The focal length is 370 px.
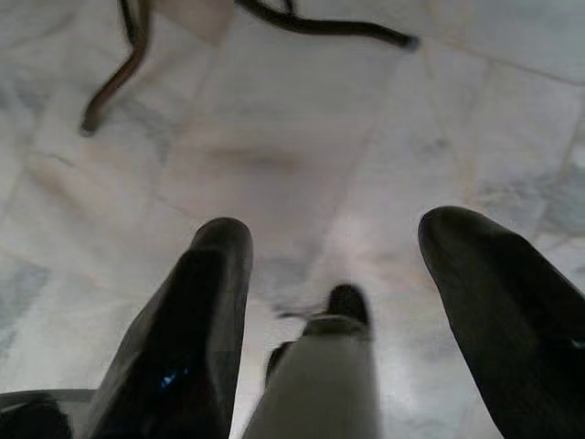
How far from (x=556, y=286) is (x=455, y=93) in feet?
2.154

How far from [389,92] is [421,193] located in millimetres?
184

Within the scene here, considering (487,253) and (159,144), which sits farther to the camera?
(159,144)

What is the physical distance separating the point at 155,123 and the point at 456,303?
0.701 m

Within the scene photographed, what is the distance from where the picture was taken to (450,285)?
88 mm

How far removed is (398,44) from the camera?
2.024 ft

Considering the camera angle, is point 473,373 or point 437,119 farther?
point 437,119

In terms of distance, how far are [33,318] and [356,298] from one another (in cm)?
58.7

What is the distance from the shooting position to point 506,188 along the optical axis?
0.613 meters

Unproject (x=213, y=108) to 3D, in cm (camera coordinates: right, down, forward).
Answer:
(-14.5, -20.1, 67.7)

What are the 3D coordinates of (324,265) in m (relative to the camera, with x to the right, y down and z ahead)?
(0.054, 0.079, 0.626)

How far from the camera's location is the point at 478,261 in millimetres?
73

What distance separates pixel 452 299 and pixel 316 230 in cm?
54.5

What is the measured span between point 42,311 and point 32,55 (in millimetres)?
571

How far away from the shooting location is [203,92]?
685 millimetres

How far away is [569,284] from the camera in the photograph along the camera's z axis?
0.210ft

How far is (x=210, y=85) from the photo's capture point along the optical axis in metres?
0.685

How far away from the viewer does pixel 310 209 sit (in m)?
0.637

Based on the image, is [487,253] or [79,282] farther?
[79,282]

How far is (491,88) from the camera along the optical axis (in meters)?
0.629

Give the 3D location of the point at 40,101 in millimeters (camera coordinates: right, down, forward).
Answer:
(-542, -251, 794)
